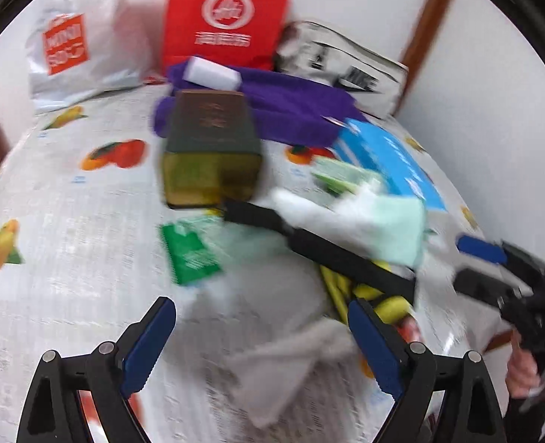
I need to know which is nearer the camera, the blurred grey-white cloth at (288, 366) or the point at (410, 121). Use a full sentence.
Of the two, the blurred grey-white cloth at (288, 366) and the point at (410, 121), the one nearest the camera is the blurred grey-white cloth at (288, 366).
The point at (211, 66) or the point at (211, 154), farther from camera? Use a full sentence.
In terms of distance to the camera, between the point at (211, 66) and the point at (211, 154) the larger belongs to the point at (211, 66).
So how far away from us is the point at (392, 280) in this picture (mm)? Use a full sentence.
The depth of the point at (392, 280) is 174 mm.
